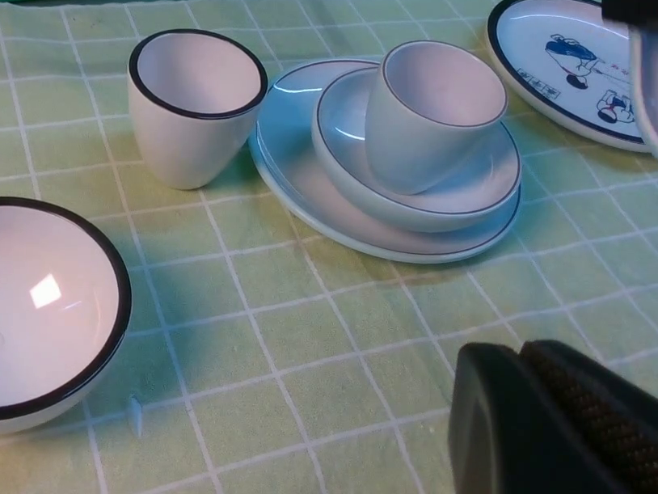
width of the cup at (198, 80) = 7.1 cm
